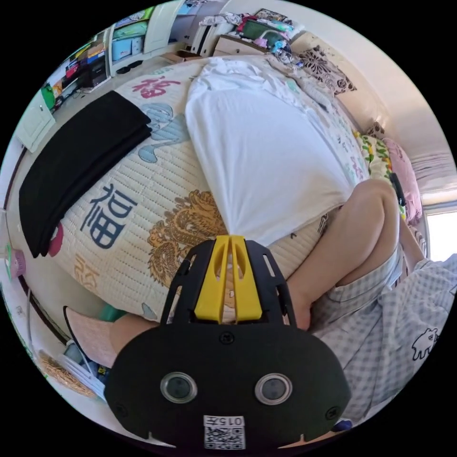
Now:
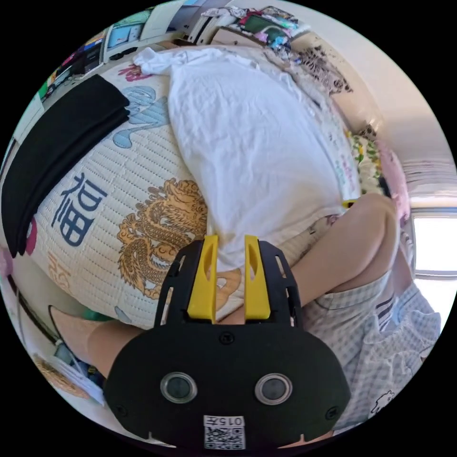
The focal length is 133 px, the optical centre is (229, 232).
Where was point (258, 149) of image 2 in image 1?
[269, 160]
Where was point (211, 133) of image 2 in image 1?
[227, 148]
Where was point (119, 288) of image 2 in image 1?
[148, 286]
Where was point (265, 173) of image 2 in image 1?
[278, 181]
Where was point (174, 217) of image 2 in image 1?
[198, 224]
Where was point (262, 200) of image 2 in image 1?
[276, 206]
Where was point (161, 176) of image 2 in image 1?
[186, 188]
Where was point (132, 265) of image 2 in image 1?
[161, 265]
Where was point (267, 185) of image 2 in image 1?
[279, 193]
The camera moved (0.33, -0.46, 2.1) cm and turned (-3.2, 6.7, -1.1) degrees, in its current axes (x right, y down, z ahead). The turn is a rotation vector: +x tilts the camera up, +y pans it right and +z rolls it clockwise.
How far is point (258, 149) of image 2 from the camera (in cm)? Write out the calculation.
In image 1: (269, 160)
Lens distortion: too large to triangulate
Depth by eye: about 19.4 cm
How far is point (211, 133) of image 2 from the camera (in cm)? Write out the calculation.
In image 1: (227, 148)
Lens distortion: too large to triangulate
Depth by eye: about 16.1 cm
